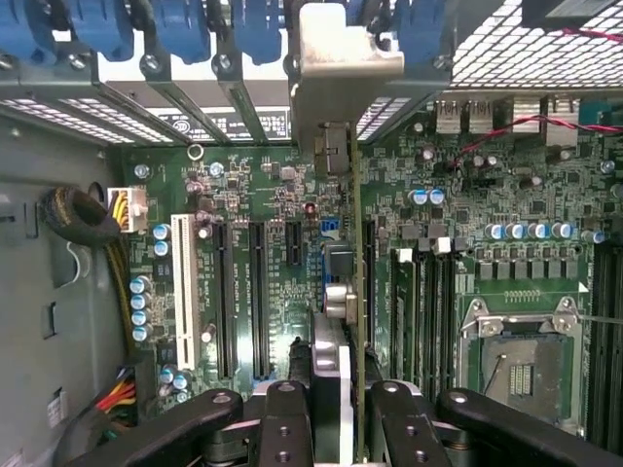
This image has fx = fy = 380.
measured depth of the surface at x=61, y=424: 166mm
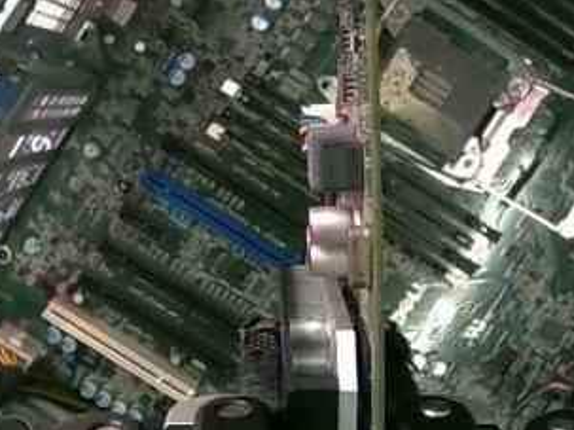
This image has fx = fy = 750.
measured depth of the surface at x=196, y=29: 370mm
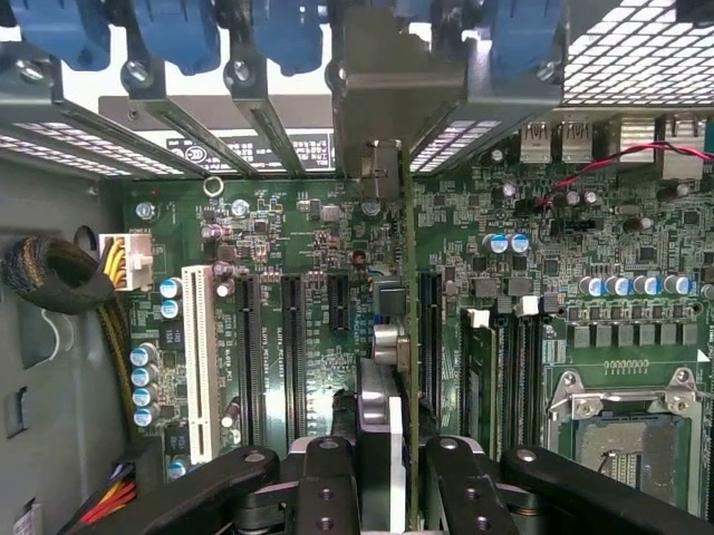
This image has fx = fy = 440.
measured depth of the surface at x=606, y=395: 202mm
